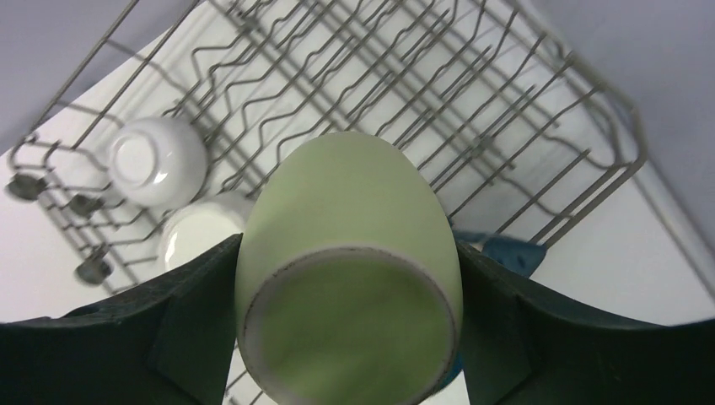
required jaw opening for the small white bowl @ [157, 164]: 4 in
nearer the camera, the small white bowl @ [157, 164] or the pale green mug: the pale green mug
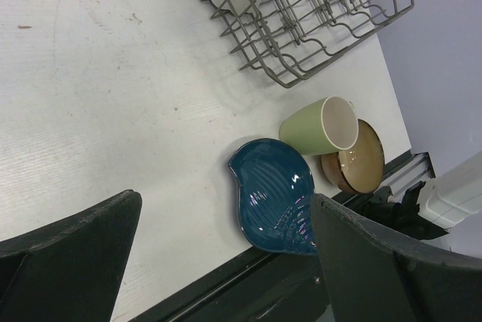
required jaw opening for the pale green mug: 3 in
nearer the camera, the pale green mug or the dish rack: the pale green mug
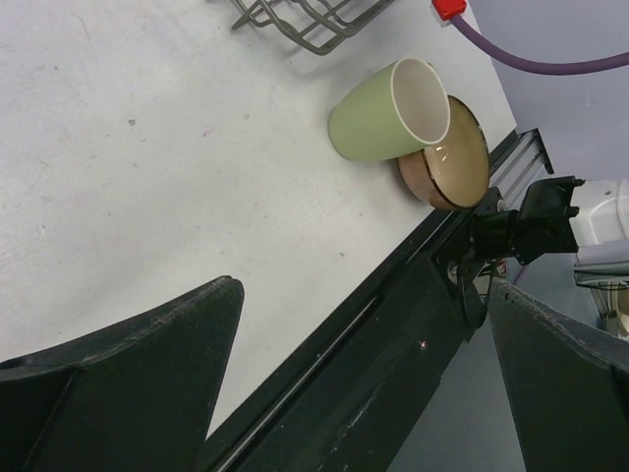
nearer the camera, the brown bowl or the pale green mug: the pale green mug
